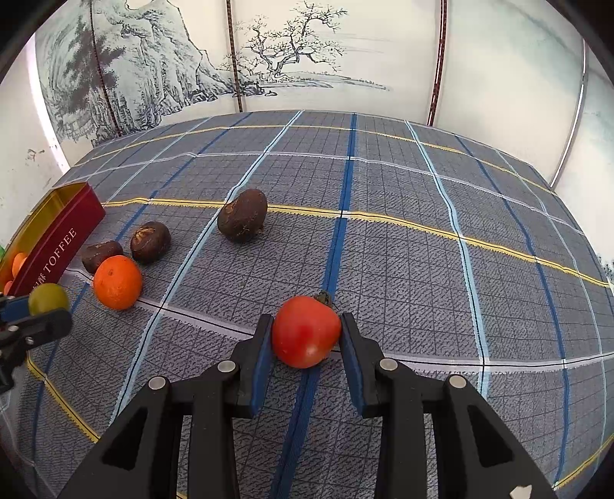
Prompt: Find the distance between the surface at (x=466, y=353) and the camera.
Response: roughly 10.8 centimetres

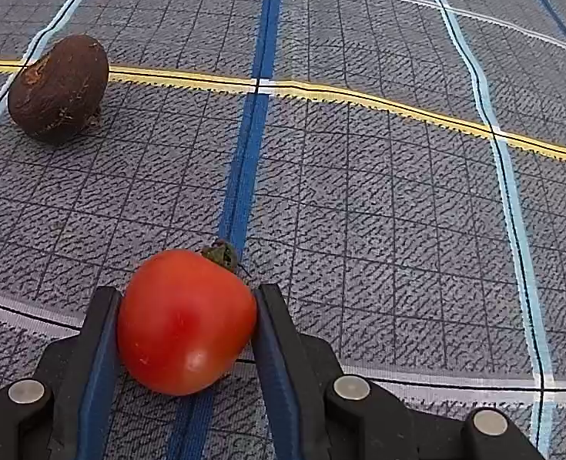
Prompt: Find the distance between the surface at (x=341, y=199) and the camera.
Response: roughly 15.7 centimetres

